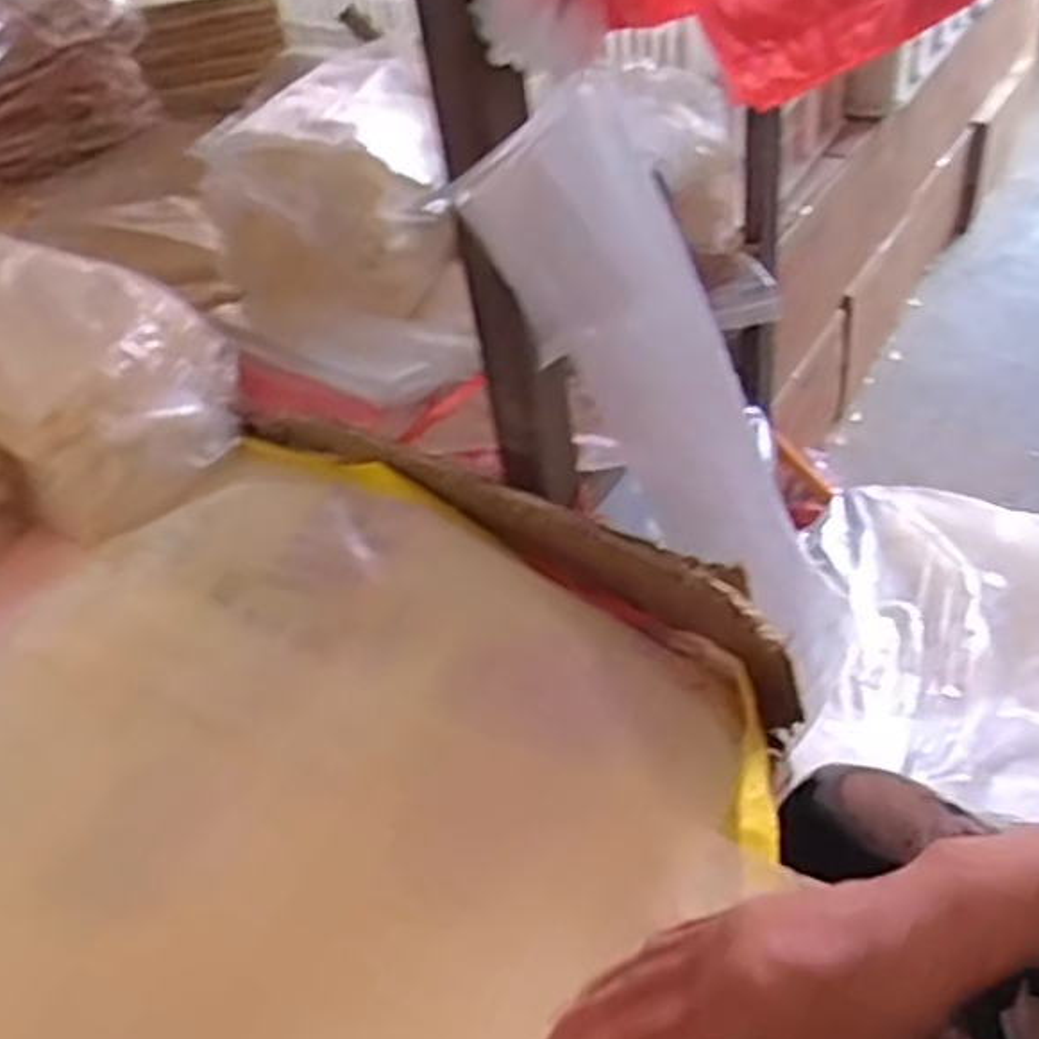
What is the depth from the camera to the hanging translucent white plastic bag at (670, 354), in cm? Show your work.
Edges: (513, 132), (840, 668)
Real size parallel to the image plane ≈ 34.6 cm
Size in pixels = √((840 − 513)² + (668 − 132)²) = 628 px
Focal length ≈ 1030 px
Distance from the camera = focal length × real size ÷ size in pixels = 1030 × 34.6 ÷ 628 = 56.7 cm
